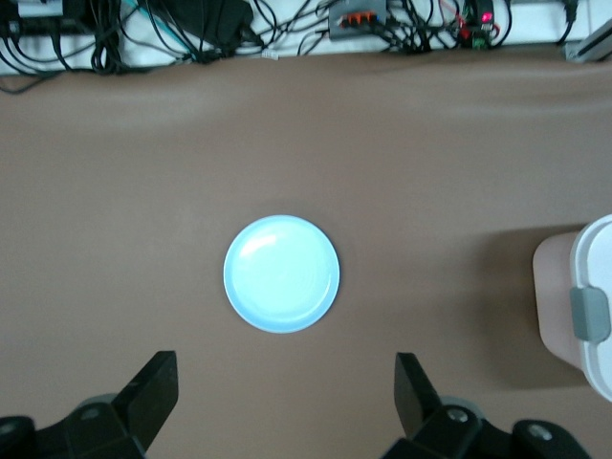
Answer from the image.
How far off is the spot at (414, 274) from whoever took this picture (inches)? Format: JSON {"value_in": 23.8}
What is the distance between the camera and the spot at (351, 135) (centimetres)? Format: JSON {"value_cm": 61.9}
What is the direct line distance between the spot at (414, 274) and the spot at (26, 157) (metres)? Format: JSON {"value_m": 0.686}
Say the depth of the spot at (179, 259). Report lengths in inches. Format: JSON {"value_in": 24.2}
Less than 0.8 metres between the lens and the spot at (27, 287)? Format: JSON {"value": true}
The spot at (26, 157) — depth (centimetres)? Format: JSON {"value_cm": 62.9}
